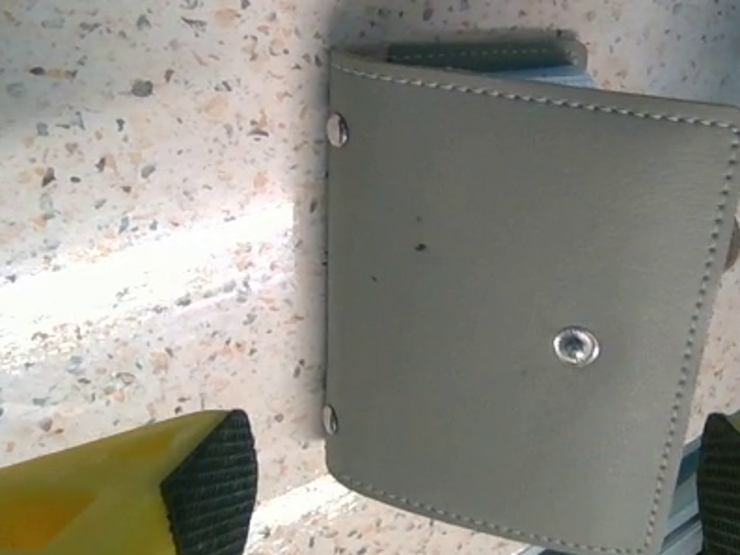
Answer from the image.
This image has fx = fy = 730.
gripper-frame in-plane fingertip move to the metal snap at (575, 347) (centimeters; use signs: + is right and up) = [+2.0, -2.4]
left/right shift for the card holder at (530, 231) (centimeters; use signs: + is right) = +1.0
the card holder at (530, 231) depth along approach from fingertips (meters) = 0.056
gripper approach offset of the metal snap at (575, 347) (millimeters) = 50
